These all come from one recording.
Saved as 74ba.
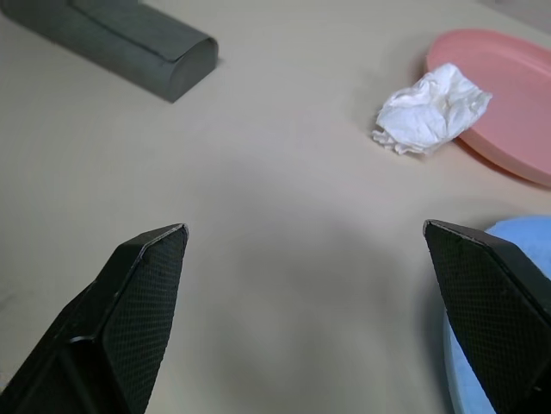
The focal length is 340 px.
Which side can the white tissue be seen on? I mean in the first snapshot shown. Right.
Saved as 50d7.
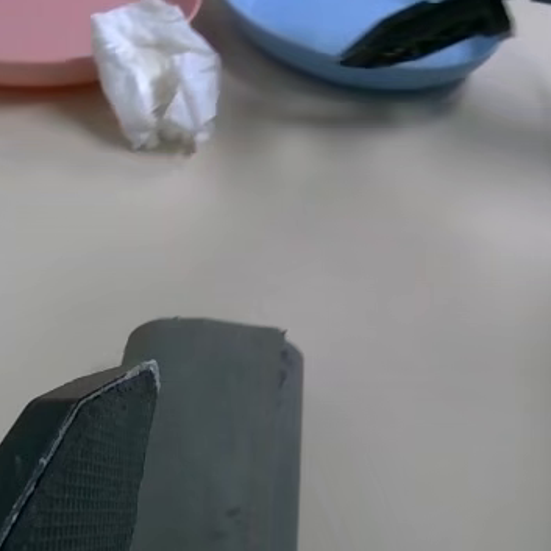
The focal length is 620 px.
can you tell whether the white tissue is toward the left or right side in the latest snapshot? Left.
